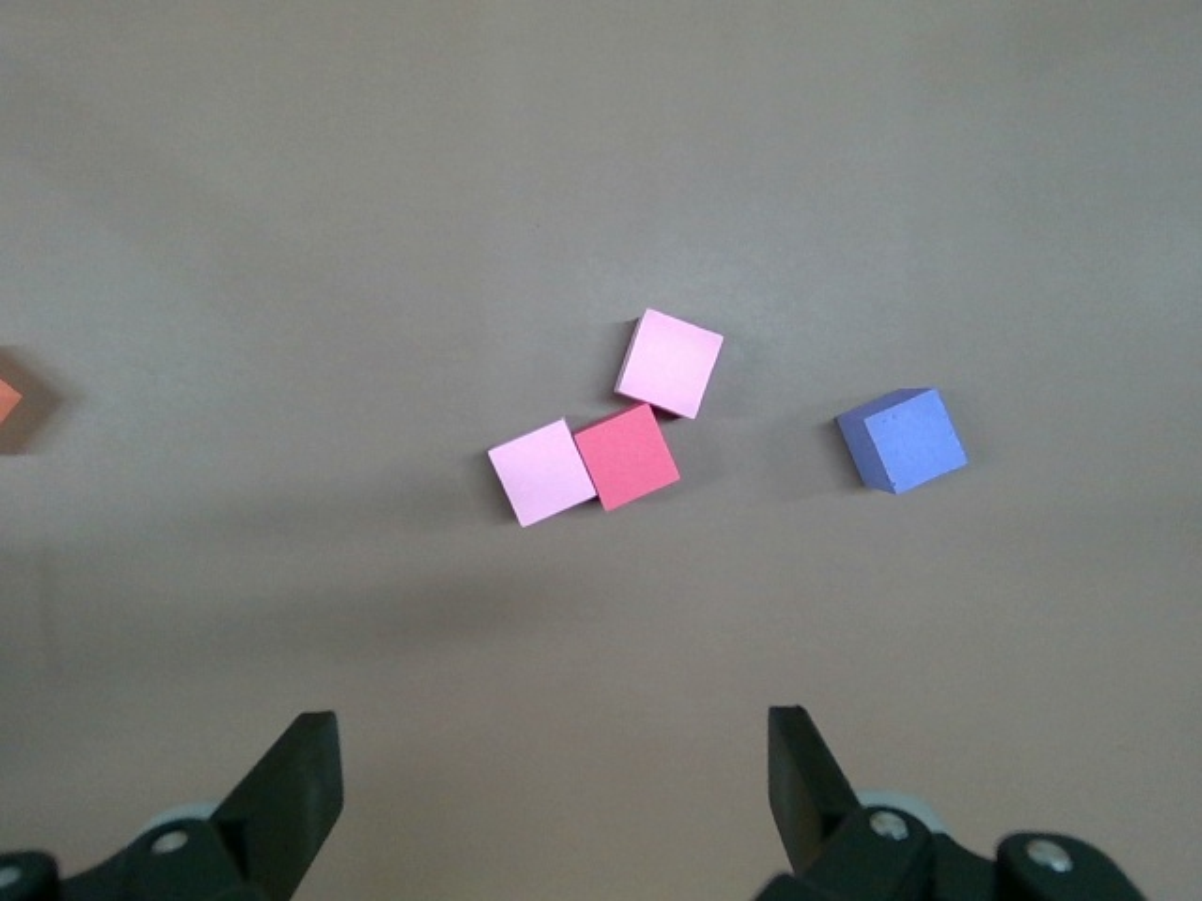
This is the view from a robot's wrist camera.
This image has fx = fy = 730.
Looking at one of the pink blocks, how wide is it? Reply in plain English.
The physical width of one of the pink blocks comes out to 6.1 cm.

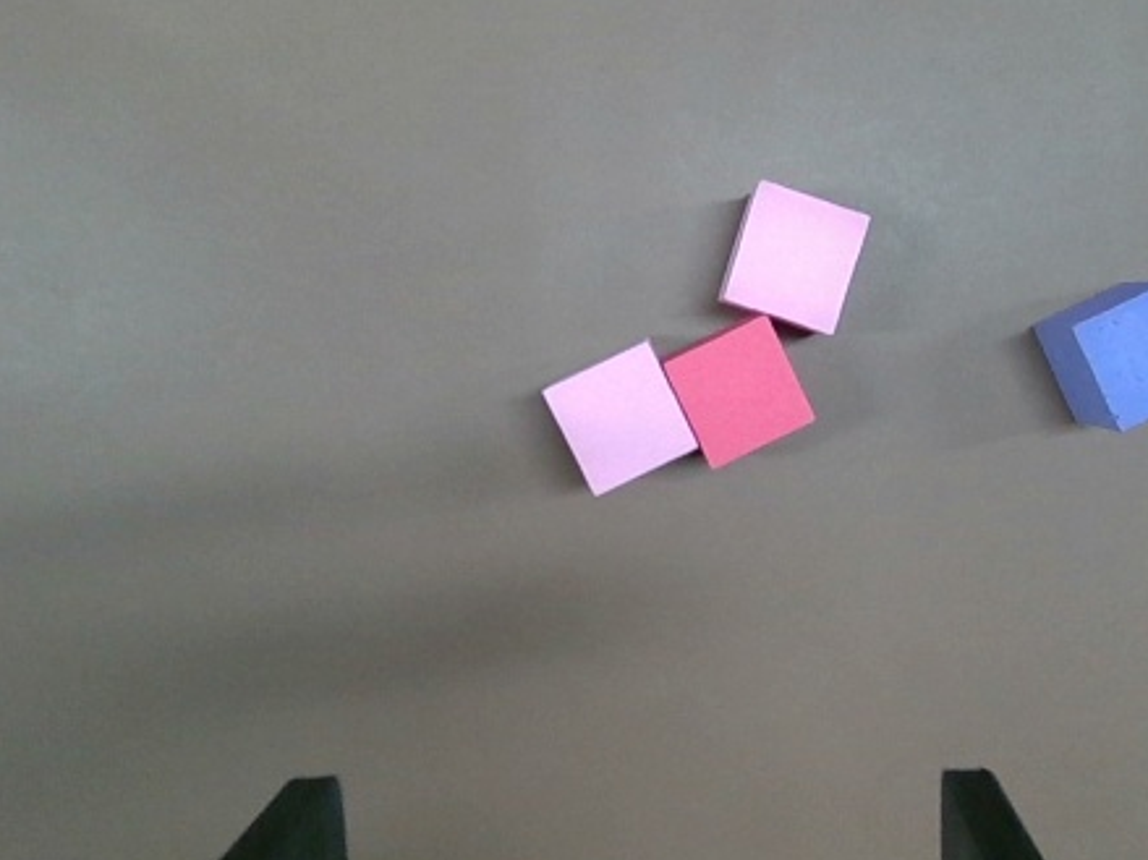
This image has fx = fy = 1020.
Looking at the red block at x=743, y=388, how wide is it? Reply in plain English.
The physical width of the red block at x=743, y=388 comes out to 5.8 cm.

